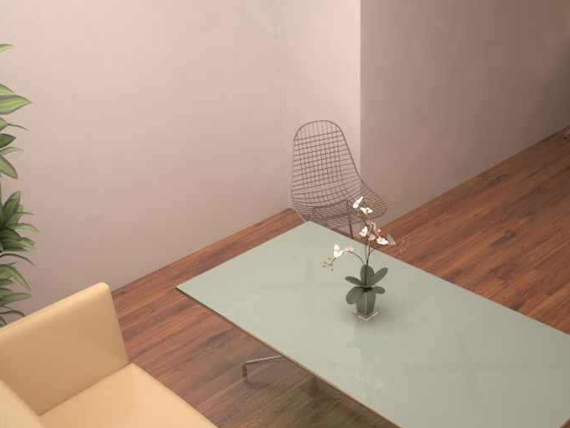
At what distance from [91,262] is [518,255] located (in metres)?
2.72

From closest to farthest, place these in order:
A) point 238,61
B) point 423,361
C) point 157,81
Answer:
point 423,361 → point 157,81 → point 238,61

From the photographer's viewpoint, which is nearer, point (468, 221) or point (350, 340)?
point (350, 340)

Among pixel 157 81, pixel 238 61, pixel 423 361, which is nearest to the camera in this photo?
pixel 423 361

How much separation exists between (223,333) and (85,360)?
3.73 feet

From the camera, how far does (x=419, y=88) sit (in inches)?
200

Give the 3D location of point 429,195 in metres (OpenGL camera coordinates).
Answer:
(1.07, 0.13, -5.57)

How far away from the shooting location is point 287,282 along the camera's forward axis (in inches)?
143

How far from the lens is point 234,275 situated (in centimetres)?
373

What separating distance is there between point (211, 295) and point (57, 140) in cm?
133

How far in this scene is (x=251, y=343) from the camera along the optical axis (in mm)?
4135

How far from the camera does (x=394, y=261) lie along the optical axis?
3767 millimetres

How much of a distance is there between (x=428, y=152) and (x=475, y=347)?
2506 mm

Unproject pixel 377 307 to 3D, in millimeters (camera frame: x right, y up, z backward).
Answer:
(430, -432, -3407)

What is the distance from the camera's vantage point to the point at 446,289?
138 inches

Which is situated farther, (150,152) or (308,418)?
(150,152)

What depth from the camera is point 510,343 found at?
3111mm

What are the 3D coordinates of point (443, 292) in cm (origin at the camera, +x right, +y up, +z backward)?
(75, -37, -349)

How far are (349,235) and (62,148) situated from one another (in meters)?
2.02

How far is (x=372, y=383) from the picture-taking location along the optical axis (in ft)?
9.62

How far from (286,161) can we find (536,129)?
2351 millimetres

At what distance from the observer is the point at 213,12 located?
4.63 meters
